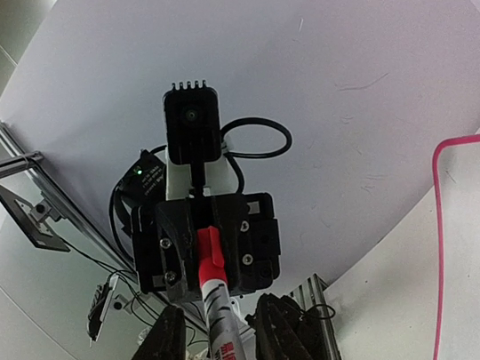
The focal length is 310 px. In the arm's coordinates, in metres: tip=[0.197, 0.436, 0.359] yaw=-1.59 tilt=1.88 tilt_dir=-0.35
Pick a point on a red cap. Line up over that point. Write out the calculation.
Red cap: at (211, 257)
Going straight down, the gripper lands at: (224, 316)
Error right in the picture: about 0.005 m, after correcting for the viewing angle (in raw pixels, the point is left of the landing spot)
Error up in the picture: about 0.031 m
Picture right, in the arm's axes = (cos(yaw), sin(yaw)) = (cos(-1.59), sin(-1.59)) = (-0.019, -1.000)
Picture up, in the arm's axes = (-sin(yaw), cos(yaw)) = (1.000, -0.019)
Move = error right * picture right + error up * picture up = 0.005 * (-0.019, -1.000) + 0.031 * (1.000, -0.019) = (0.031, -0.006) m
New position = tip + move = (0.197, 0.436) + (0.031, -0.006) = (0.228, 0.430) m
Distance to move = sqrt(0.031^2 + (-0.006)^2) = 0.032 m
Already lined up (within 0.02 m)? 0.032 >= 0.02, so no
